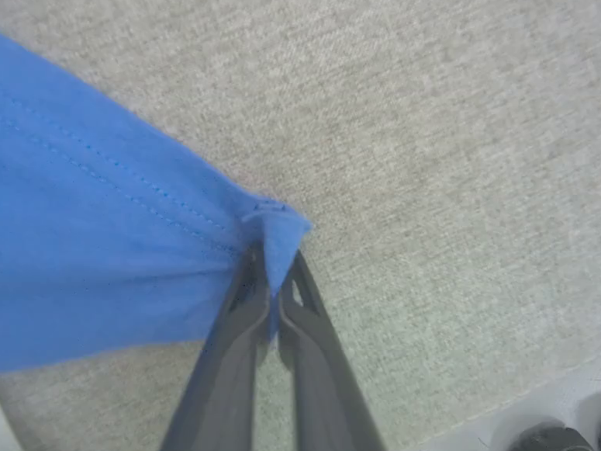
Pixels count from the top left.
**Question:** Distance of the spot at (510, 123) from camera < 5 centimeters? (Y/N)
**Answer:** N

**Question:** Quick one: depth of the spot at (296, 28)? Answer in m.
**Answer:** Along the camera's viewing axis, the spot at (296, 28) is 0.094 meters out.

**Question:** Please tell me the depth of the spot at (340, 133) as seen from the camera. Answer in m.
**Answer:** The spot at (340, 133) has a depth from the camera of 0.097 meters.

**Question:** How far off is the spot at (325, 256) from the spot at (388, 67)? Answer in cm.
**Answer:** Taking depth into account, the spot at (388, 67) and the spot at (325, 256) are 5.0 centimeters apart.

